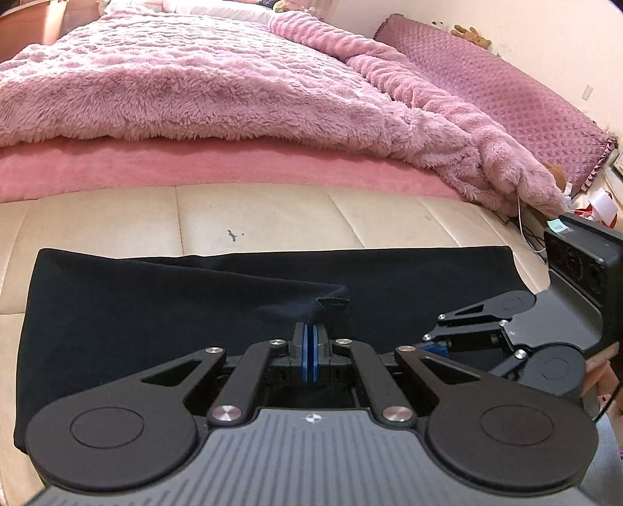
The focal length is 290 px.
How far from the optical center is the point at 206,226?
283 mm

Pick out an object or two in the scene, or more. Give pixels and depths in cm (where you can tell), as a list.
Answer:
- black fabric (331, 307)
- cream leather bench (272, 217): 32.0 cm

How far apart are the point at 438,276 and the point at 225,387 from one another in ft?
1.013

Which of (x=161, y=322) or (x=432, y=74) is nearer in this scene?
(x=161, y=322)

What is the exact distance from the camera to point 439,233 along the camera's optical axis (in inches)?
16.07

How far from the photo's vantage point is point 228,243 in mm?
275

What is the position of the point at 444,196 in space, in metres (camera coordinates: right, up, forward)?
(0.261, 0.125, 0.522)

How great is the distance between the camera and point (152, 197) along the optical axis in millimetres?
288

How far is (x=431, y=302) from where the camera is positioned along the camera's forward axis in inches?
11.42

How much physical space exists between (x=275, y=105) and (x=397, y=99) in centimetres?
57.7

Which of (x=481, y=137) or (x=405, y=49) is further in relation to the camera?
(x=405, y=49)

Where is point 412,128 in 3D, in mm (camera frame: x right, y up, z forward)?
(196, 260, 505)

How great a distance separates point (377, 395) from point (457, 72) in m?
1.887

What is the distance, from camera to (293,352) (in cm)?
10.8

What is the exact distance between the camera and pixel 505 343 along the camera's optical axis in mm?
155

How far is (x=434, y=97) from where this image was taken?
65.8 cm

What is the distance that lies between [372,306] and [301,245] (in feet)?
0.323

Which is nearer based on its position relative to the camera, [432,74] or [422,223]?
[422,223]
